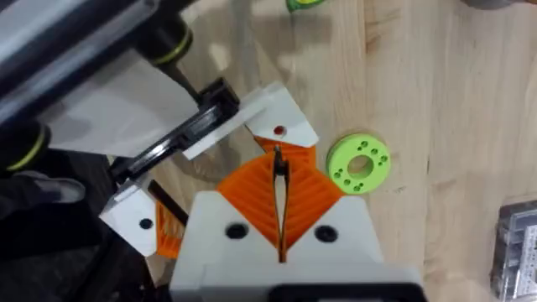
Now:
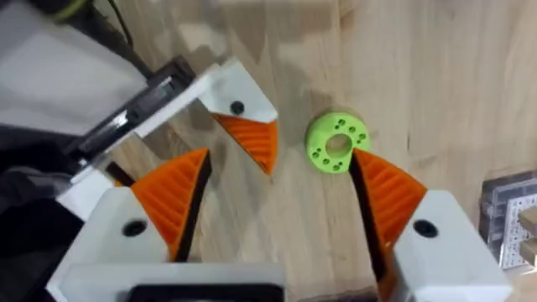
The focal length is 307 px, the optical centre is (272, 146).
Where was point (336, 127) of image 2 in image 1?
[359, 149]
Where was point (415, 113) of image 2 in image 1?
[436, 137]
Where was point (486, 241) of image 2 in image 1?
[500, 266]
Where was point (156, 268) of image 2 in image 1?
on the gripper
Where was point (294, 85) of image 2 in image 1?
[319, 107]
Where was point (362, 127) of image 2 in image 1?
[384, 149]
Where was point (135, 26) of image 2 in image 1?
hidden
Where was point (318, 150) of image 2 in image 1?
[340, 170]
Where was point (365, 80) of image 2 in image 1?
[388, 104]
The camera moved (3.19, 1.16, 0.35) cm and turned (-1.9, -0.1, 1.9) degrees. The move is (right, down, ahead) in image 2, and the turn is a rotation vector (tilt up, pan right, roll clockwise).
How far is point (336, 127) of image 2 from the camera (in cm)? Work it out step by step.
Same point in image 1: (359, 149)
Lens distortion: small
Corrected for the turn = (359, 149) rotated by (1.9, 0.1, -1.9) degrees = (359, 136)
Parallax in x = 359 - 336 = 23 px
Pixels from centre = 359 - 272 = 87 px
Depth = (focal length * move right - pixels from centre * move ahead) / parallax = (307 * 3.19 - 87 * 0.35) / 23 = (979.33 - 30.45) / 23 = 948.88 / 23 = 41.3 cm
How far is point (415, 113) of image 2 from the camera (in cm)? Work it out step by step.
Same point in image 1: (436, 137)
Lens distortion: small
Corrected for the turn = (436, 137) rotated by (1.9, 0.1, -1.9) degrees = (436, 121)
Parallax in x = 436 - 415 = 21 px
Pixels from centre = 436 - 272 = 164 px
Depth = (focal length * move right - pixels from centre * move ahead) / parallax = (307 * 3.19 - 164 * 0.35) / 21 = (979.33 - 57.4) / 21 = 921.93 / 21 = 43.9 cm
